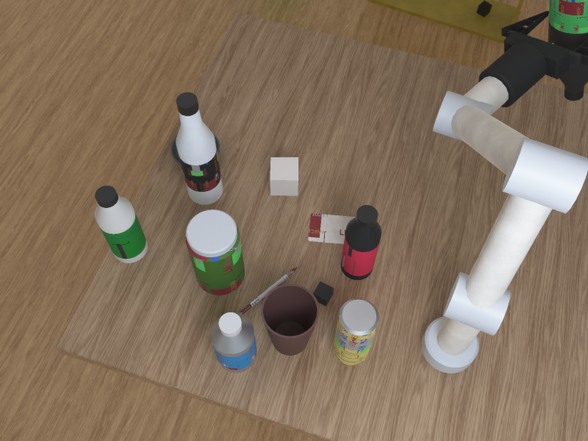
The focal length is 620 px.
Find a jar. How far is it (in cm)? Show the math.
Location: (215, 251)
Edge pixels: (189, 256), (241, 248)
Apparent size = √((241 − 189)² + (256 − 248)²) = 53 px
Actual size ≈ 7.4 cm
Depth = focal length × actual size / apparent size = 620 × 7.4 / 53 = 86.6 cm
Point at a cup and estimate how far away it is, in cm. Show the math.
Location: (289, 317)
Edge pixels: (274, 347), (300, 286)
Apparent size = √((300 − 274)² + (347 − 286)²) = 66 px
Actual size ≈ 9.7 cm
Depth = focal length × actual size / apparent size = 620 × 9.7 / 66 = 91.1 cm
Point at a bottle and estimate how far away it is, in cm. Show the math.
Location: (234, 342)
Edge pixels: (213, 345), (254, 339)
Apparent size = √((254 − 213)² + (345 − 339)²) = 41 px
Actual size ≈ 5.6 cm
Depth = focal length × actual size / apparent size = 620 × 5.6 / 41 = 84.7 cm
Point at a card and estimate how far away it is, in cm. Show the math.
Location: (328, 228)
Edge pixels: (330, 243), (332, 215)
Apparent size = √((332 − 330)² + (243 − 215)²) = 28 px
Actual size ≈ 4.9 cm
Depth = focal length × actual size / apparent size = 620 × 4.9 / 28 = 108.5 cm
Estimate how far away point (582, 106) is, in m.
1.184
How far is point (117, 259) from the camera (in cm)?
101.4
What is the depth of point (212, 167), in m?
0.991
